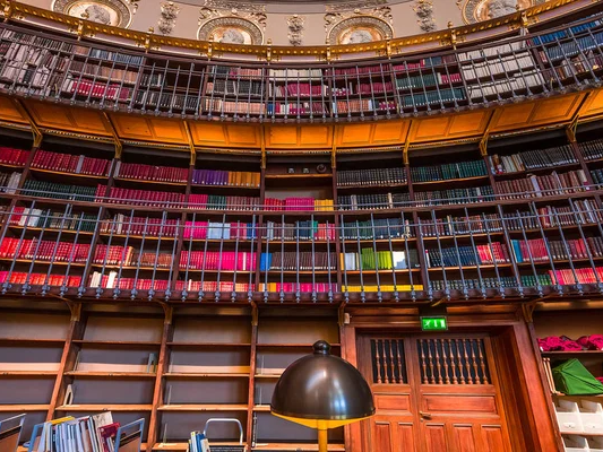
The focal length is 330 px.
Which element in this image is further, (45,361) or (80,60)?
(80,60)

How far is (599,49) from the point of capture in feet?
11.9

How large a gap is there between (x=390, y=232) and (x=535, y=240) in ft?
4.71

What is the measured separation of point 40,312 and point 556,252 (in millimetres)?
5380

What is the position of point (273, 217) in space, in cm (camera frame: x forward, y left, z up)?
(402, 35, 10)

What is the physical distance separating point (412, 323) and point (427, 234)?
1.00m

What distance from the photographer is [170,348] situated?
3418 mm

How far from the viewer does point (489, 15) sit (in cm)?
516

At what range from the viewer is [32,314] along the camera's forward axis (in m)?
3.40

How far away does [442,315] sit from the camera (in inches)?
126

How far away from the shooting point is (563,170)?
3.90 metres

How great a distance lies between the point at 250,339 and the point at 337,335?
37.6 inches

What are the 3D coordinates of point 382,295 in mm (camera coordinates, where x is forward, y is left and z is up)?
(2984, -734, -630)

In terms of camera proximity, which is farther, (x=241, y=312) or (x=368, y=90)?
(x=368, y=90)

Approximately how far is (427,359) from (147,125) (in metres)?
4.22

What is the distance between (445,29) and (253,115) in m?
3.19

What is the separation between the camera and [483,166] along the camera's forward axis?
4048mm

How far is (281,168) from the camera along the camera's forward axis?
4.58 m

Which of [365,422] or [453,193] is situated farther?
[453,193]

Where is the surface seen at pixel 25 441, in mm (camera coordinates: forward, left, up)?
(2892, 2504, -1954)

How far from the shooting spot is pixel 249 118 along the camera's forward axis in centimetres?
399
